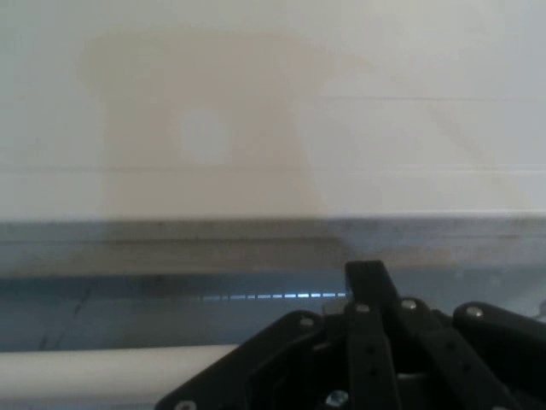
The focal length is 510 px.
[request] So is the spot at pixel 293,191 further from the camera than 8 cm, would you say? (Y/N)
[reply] Y
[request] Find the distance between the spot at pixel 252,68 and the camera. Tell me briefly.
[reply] From the viewpoint of this photo, the spot at pixel 252,68 is 21.0 cm away.
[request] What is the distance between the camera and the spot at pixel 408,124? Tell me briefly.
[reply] Looking through the camera, the spot at pixel 408,124 is about 20.1 cm away.
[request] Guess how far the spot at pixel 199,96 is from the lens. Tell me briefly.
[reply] The spot at pixel 199,96 has a depth from the camera of 20.2 cm.
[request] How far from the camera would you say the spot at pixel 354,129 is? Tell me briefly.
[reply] The estimated depth of the spot at pixel 354,129 from the camera is 19.8 cm.
